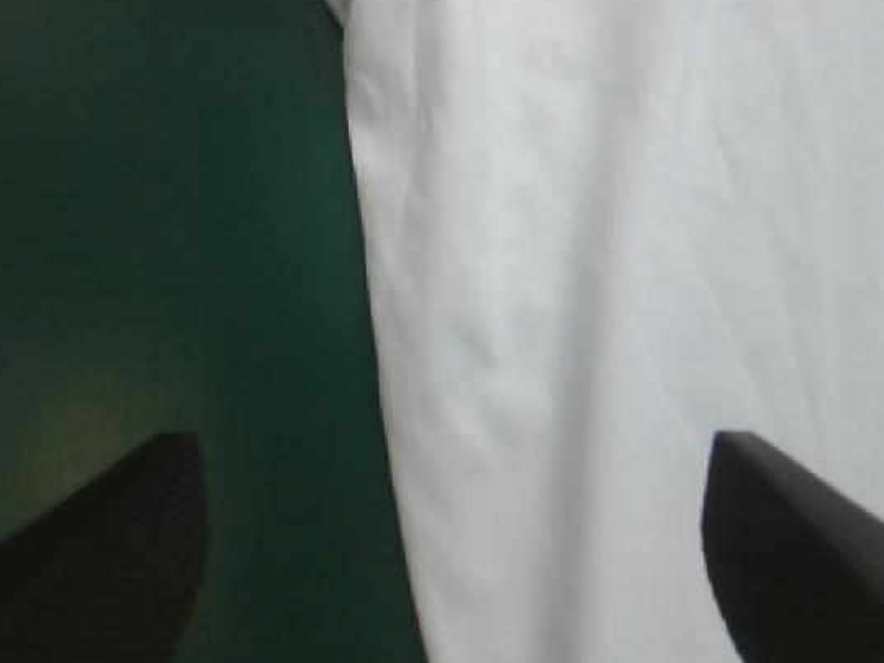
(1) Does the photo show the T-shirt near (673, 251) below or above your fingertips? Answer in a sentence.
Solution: In the photo, the T-shirt near (673, 251) is above the fingertips.
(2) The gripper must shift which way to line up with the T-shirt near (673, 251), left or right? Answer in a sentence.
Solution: To grasp the T-shirt near (673, 251), the jaws have to slide right.
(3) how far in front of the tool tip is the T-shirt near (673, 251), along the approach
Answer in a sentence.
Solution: The gripper's remaining advance to be level with the T-shirt near (673, 251) is 12.6 cm.
